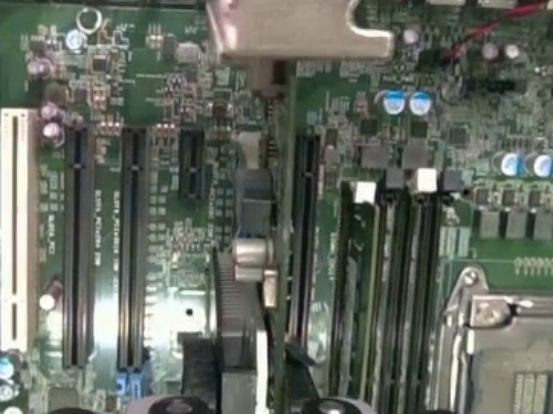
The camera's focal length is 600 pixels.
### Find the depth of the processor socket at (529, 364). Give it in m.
0.246 m

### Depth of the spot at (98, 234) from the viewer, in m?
0.218 m

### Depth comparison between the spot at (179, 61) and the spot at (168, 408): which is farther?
the spot at (179, 61)

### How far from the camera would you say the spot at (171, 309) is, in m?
0.227 m

